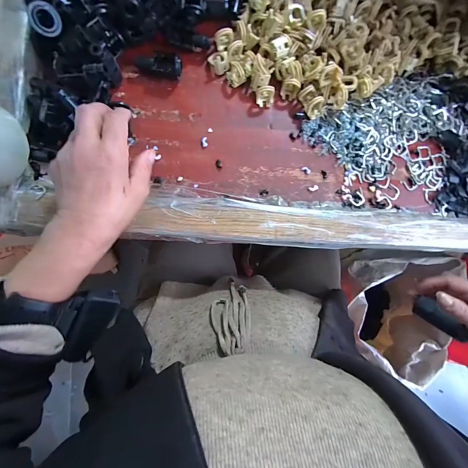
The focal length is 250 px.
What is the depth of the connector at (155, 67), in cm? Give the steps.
Opposite edges: (133, 61), (182, 67)
Actual size ≈ 5.9 cm
Size in the image = √((182 − 133)² + (67 − 61)²) = 49 px
Distance from the camera = focal length × actual size / size in the image = 250 × 5.9 / 49 = 30.1 cm
